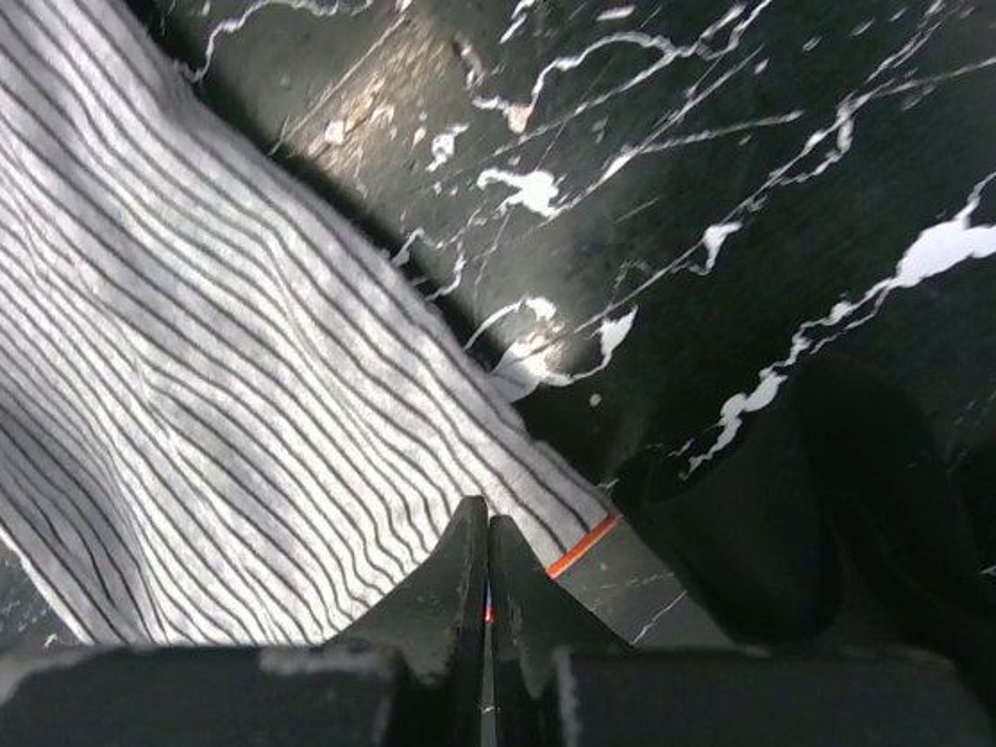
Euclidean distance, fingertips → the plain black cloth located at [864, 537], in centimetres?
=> 7.9 cm.
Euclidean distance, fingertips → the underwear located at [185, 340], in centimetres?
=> 10.2 cm.
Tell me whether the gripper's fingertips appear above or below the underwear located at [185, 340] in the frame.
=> Below.
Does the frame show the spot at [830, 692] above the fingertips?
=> No.
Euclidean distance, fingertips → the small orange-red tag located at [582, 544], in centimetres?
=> 3.0 cm.
